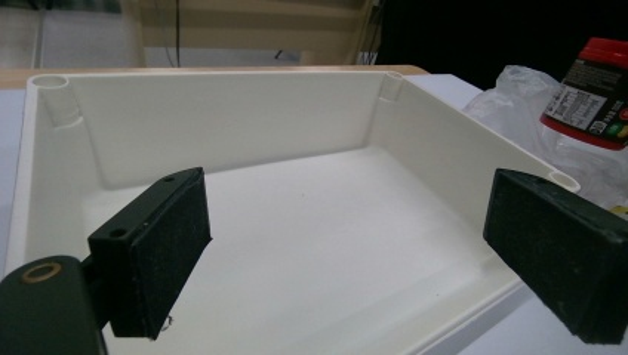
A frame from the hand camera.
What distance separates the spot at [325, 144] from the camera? 0.323 m, roughly.
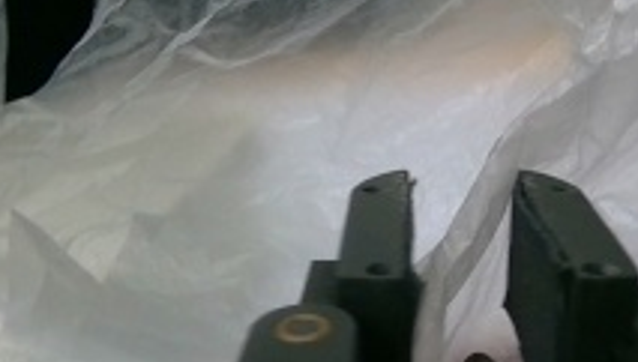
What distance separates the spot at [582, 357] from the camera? 0.074 m, roughly.
